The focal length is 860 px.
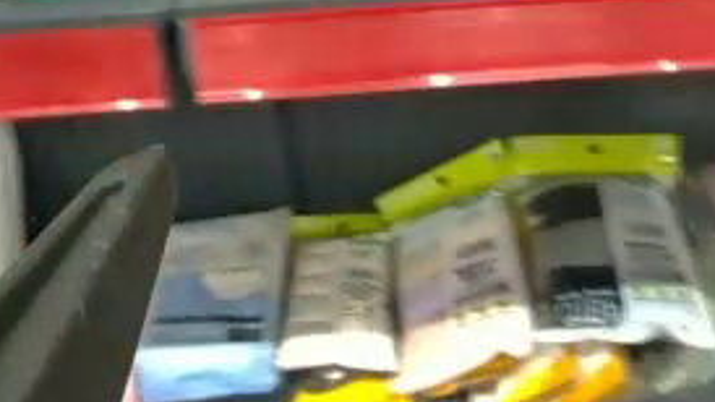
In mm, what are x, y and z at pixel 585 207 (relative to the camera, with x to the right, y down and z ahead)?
(196, 7, 737)

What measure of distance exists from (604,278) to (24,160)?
21.18 inches

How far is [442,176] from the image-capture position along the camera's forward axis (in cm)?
81.4

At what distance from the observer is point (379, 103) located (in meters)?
0.80

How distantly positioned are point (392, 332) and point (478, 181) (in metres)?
0.16

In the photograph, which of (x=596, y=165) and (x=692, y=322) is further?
(x=596, y=165)

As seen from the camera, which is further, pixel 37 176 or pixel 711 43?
pixel 37 176

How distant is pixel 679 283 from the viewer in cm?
67.1

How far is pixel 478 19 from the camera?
0.41 m

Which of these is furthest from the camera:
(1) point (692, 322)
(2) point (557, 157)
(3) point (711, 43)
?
(2) point (557, 157)

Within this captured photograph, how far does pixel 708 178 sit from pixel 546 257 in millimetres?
224

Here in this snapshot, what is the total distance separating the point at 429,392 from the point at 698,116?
375 mm

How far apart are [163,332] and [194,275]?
0.07 m

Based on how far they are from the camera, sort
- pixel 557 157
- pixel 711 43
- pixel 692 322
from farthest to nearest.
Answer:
pixel 557 157, pixel 692 322, pixel 711 43

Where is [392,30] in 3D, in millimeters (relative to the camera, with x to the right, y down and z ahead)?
(16, -80, 411)

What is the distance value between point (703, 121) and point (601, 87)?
116 mm

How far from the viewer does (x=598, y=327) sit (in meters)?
0.65

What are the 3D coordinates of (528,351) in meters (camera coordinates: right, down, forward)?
(0.133, 0.120, 0.673)

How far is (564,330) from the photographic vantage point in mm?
651

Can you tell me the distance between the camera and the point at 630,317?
64.4cm

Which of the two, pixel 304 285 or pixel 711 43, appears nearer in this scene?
pixel 711 43

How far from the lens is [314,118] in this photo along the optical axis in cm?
81.7

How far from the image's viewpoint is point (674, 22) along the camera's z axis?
40.8 centimetres
